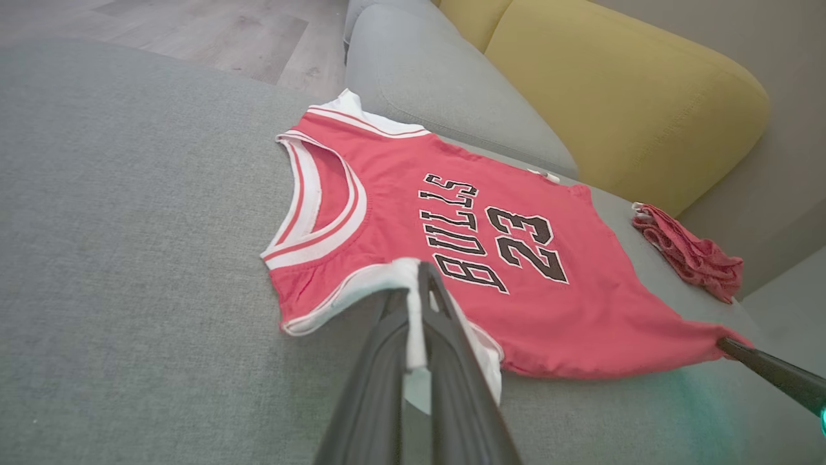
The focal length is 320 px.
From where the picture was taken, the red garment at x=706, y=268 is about 42.2 centimeters away.
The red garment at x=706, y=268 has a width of 5.4 centimeters.
